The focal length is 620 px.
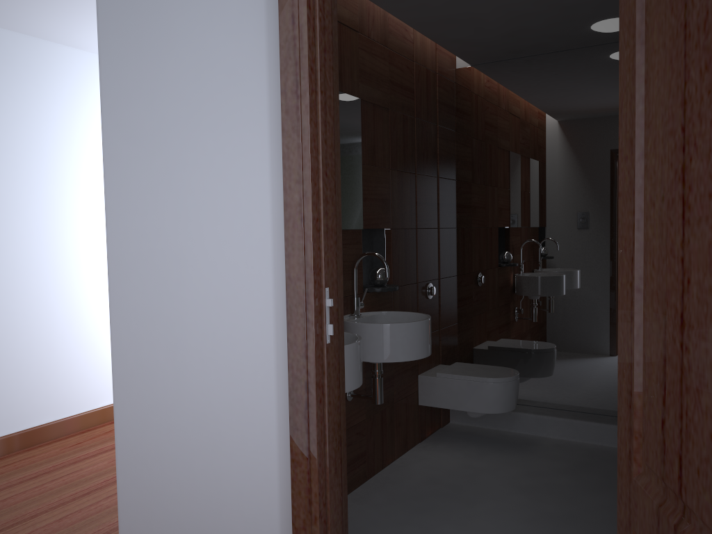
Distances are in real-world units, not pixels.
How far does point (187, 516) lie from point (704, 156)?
1.64 metres

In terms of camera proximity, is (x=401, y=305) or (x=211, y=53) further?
(x=401, y=305)

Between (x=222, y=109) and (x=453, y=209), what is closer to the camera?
(x=222, y=109)

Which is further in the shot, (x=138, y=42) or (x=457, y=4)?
(x=457, y=4)

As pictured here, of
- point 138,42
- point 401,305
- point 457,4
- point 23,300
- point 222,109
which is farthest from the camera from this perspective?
point 23,300

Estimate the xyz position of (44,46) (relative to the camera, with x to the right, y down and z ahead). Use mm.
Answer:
(-1910, -1351, 3784)

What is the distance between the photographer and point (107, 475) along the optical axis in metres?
3.24

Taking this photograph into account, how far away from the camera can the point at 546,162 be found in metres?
3.79

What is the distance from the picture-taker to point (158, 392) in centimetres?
184

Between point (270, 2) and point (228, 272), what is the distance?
0.70 m

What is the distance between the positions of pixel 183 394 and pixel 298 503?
0.49 meters

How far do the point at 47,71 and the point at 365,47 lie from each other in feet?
6.86

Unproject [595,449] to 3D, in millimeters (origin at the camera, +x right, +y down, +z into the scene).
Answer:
(1359, 1035, 3498)

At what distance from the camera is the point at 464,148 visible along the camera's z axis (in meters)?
4.05

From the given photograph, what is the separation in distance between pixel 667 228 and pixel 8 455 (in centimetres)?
382

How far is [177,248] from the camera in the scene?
176 cm

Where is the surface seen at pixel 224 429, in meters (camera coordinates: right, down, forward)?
(-0.36, 0.45, 1.71)

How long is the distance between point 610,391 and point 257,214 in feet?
9.39

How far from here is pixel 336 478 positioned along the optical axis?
155 cm

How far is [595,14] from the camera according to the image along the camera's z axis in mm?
3087

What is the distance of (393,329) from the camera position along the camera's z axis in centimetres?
262

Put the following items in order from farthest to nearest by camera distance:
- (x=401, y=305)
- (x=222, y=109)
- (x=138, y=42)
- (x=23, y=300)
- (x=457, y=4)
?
(x=23, y=300) > (x=401, y=305) > (x=457, y=4) > (x=138, y=42) > (x=222, y=109)

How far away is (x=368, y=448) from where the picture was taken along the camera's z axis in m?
3.12
